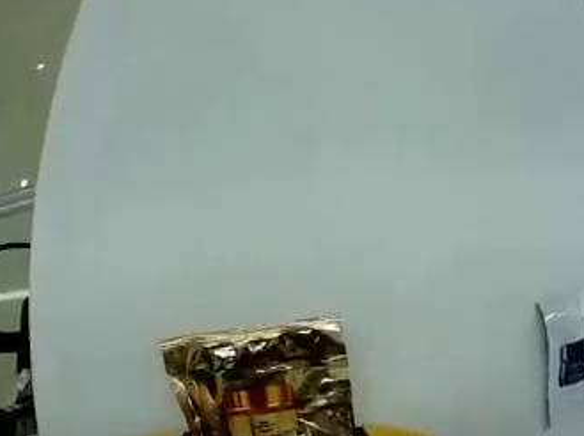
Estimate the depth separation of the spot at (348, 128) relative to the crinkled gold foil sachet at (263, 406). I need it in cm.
about 5.9 cm
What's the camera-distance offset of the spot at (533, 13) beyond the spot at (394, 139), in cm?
about 5.0 cm
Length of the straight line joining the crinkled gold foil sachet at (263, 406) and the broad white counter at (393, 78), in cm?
about 15.4 cm
